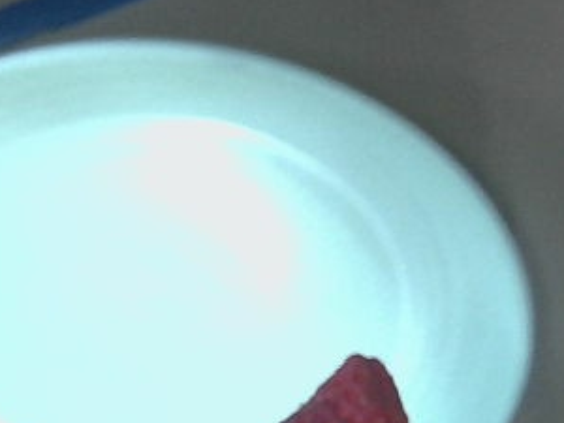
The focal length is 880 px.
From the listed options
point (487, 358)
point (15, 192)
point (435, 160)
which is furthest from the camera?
point (487, 358)

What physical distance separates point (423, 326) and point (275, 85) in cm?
9.0

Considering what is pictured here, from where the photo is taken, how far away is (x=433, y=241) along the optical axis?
0.736ft

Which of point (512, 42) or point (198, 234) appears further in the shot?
point (198, 234)

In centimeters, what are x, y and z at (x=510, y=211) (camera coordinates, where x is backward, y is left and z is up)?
(-23.8, -6.1, 0.0)

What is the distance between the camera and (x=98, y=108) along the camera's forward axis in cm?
20.3

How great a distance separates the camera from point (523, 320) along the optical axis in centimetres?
22.8

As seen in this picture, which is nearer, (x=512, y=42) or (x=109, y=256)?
(x=512, y=42)

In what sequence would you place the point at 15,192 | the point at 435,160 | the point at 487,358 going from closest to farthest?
the point at 435,160, the point at 15,192, the point at 487,358

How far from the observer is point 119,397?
0.870 feet

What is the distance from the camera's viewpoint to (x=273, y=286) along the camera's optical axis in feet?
0.797

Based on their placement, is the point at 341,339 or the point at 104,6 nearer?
the point at 104,6

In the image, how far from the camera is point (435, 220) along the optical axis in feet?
0.718

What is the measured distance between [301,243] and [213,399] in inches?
2.56

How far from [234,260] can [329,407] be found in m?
0.108

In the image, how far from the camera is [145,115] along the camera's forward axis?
0.675 ft

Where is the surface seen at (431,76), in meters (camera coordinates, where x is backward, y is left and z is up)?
(-0.213, -0.036, 0.032)

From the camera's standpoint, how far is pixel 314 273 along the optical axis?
0.788 feet

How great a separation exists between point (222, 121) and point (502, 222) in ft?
0.276

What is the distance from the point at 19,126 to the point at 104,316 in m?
0.065

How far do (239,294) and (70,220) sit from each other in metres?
0.050

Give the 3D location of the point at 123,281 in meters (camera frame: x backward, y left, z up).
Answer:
(-0.240, 0.044, -0.019)

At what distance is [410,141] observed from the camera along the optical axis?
0.644 ft
